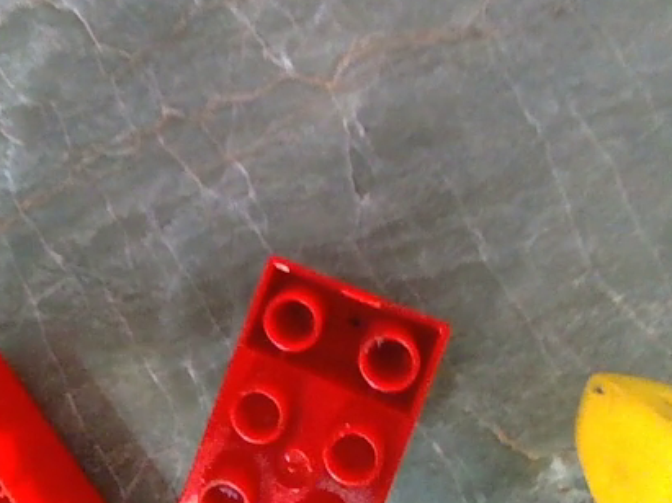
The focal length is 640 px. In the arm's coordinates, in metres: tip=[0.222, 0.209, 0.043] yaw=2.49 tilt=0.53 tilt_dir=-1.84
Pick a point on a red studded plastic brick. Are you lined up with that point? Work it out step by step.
Red studded plastic brick: pixel (331, 374)
Where the gripper would land: (286, 384)
Gap right in the picture ≈ 0.007 m
Gap up in the picture ≈ 0.001 m
Picture right, in the arm's axes = (cos(yaw), sin(yaw)) = (cos(2.49), sin(2.49)) = (-0.795, 0.606)
Picture up, in the arm's axes = (-sin(yaw), cos(yaw)) = (-0.606, -0.795)
Move = gap right * picture right + gap up * picture up = 0.007 * (-0.795, 0.606) + 0.001 * (-0.606, -0.795) = (-0.006, 0.003) m
New position = tip + move = (0.222, 0.209) + (-0.006, 0.003) = (0.216, 0.212) m
Distance to move = sqrt((-0.006)^2 + 0.003^2) = 0.007 m
Lined up (within 0.02 m)? 0.007 < 0.02, so yes
